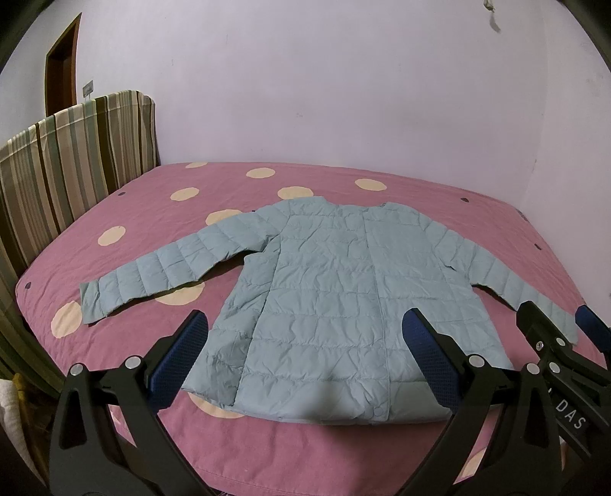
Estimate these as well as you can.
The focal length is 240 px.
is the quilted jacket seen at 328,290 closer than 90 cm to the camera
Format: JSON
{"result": true}
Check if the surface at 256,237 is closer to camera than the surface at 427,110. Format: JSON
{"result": true}
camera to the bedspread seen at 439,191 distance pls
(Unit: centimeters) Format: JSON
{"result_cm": 81.2}
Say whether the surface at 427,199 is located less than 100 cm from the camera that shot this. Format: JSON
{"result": true}
